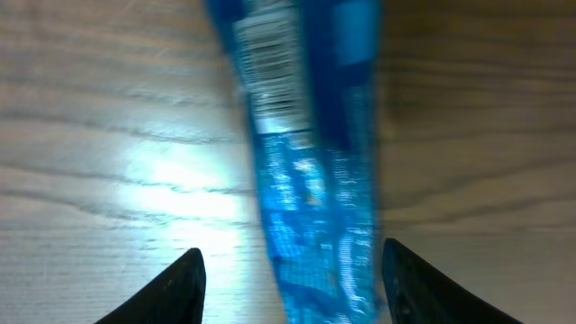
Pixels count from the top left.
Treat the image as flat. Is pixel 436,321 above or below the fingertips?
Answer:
below
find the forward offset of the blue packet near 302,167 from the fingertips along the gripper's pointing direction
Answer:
4.5 cm
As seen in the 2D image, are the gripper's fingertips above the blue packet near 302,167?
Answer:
no
